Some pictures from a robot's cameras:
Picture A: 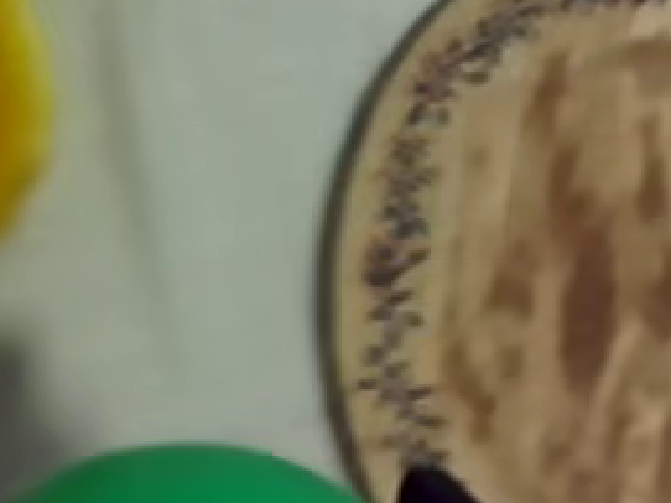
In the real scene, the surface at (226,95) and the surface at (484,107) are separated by 0.104 metres, point to point.
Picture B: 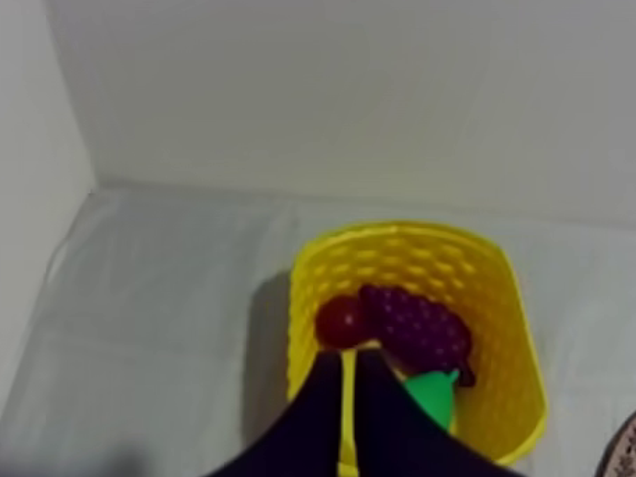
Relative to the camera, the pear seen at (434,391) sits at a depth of 0.461 metres.
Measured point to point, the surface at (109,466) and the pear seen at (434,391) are 0.313 metres apart.
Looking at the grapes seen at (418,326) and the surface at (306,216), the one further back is the surface at (306,216).
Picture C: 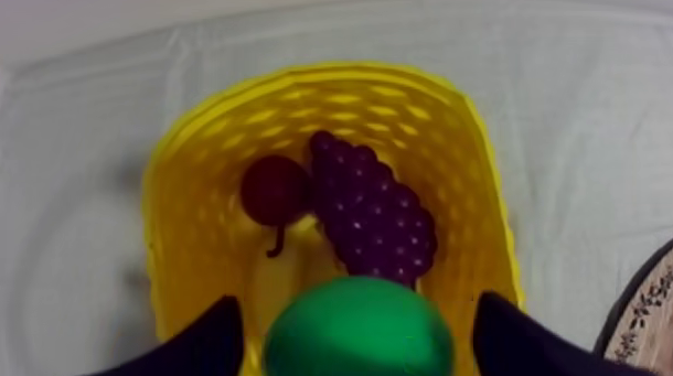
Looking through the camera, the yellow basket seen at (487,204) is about 0.225 metres away.
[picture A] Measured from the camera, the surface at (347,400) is 0.363 metres away.
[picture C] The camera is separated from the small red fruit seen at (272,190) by 0.306 metres.
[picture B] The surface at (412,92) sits 0.554 metres from the camera.
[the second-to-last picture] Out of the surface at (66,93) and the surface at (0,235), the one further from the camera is the surface at (66,93).
